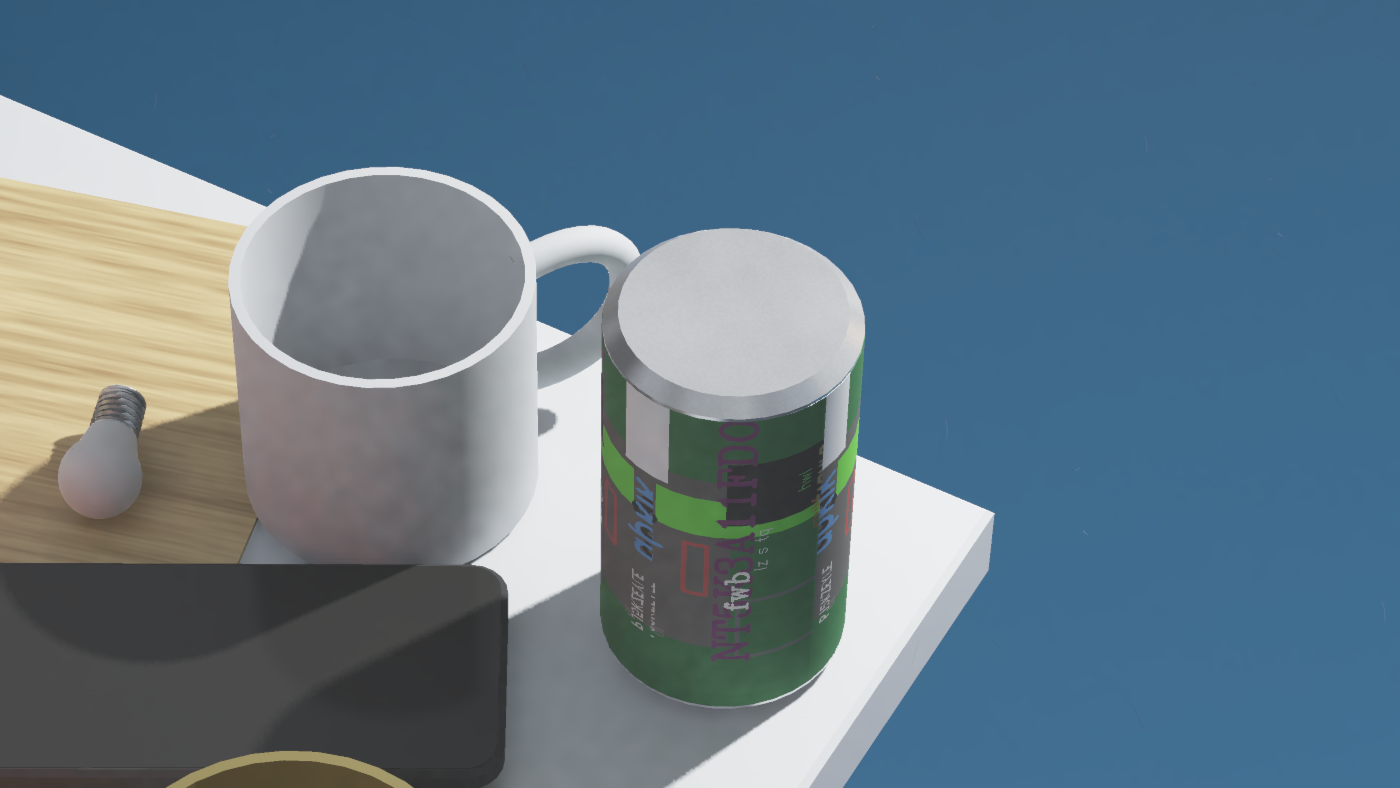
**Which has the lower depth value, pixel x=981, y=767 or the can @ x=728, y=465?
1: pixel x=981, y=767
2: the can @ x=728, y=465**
2

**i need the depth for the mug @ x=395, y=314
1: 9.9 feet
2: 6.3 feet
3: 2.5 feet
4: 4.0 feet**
4

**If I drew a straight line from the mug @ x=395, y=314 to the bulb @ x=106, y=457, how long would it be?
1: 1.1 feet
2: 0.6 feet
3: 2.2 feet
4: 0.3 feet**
4

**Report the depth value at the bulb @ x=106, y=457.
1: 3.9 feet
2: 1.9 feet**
1

